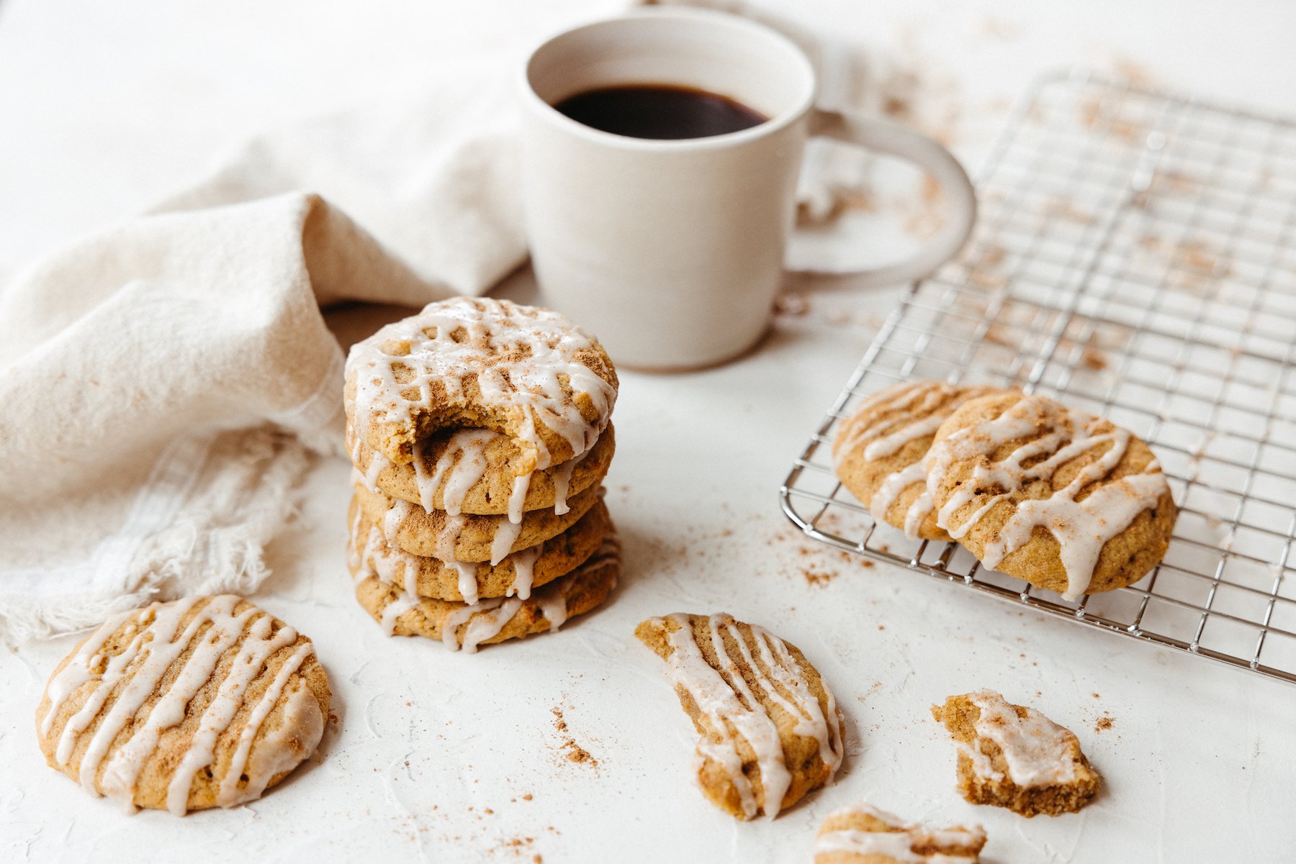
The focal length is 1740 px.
Q1. Give the depth of the stack of cookies @ (479,472) relative to the camera. Answer in a sentence.
A1. Its depth is about 15.6 inches.

Q2. Looking at this photo, would you say the glazed cookie @ (184,706) is nearer to the camera than the white ceramic mug? Answer yes or no.
A2. Yes.

Q3. Figure out whether the point at (836,354) or the point at (322,565) is nearer the camera. Tell me briefly.
A3. Closer: the point at (322,565)

